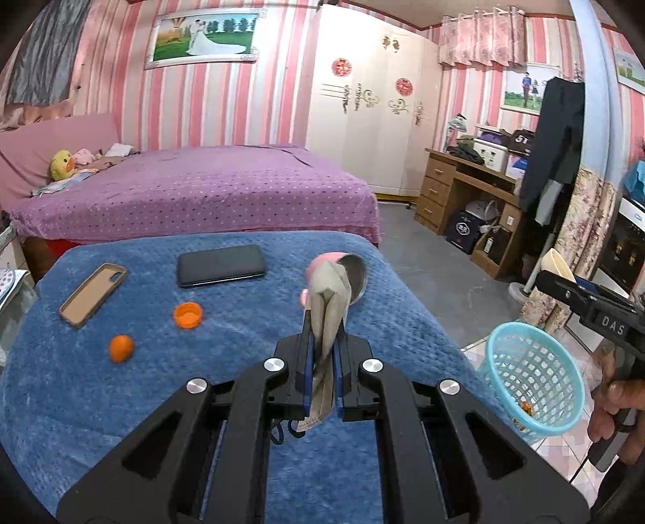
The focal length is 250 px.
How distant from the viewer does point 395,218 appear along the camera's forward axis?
232.3 centimetres

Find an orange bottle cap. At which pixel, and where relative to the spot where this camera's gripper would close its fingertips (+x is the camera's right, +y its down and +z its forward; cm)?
[187, 315], offset (-18.6, 4.6, 17.3)

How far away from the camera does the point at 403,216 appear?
2.411 m

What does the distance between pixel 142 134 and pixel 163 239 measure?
2.738 m

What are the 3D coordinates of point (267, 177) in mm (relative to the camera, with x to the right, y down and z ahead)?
(-246, -352, 1054)

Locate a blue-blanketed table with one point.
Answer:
[80, 403]

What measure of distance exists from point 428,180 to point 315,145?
1.138 m

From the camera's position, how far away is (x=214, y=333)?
0.289m

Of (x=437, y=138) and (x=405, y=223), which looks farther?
(x=437, y=138)

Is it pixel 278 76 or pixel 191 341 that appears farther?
pixel 278 76

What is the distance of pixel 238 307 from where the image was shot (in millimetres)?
337

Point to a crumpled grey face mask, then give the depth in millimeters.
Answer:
[329,298], 96 millimeters

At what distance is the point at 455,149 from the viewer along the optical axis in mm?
1872

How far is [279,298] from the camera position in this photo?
1.198 ft

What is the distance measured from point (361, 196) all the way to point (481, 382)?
0.971 meters

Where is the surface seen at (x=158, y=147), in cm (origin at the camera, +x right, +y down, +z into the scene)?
(-188.4, -125.0, 220.6)

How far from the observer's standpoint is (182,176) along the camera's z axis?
1.033 metres

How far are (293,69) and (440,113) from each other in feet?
5.966

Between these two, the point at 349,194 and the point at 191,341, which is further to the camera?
the point at 349,194

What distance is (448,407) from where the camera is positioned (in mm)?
53
